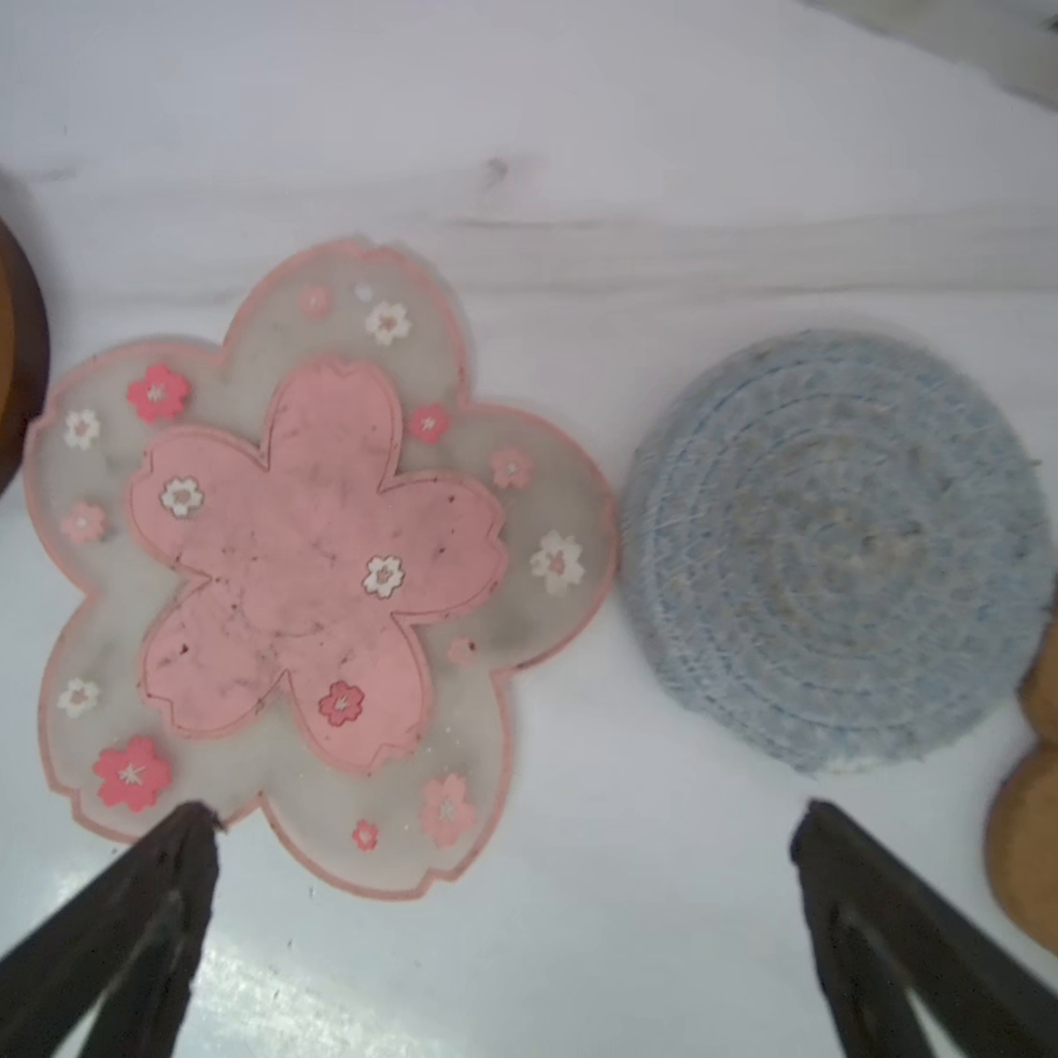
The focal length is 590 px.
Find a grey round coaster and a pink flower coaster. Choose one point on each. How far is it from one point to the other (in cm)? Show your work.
Grey round coaster: at (836, 563), depth ≈ 15.0 cm
Pink flower coaster: at (331, 541), depth ≈ 15.4 cm
Difference in the image plane ≈ 13.0 cm
Depth difference = 15.4 - 15.0 = 0.4 cm
Straight-line distance = sqrt(difference in the image plane^2 + depth difference^2) = sqrt(13.0^2 + 0.4^2) = 13.0 cm
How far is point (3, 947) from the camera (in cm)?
14.8
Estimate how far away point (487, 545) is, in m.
0.154
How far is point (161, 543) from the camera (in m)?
0.154
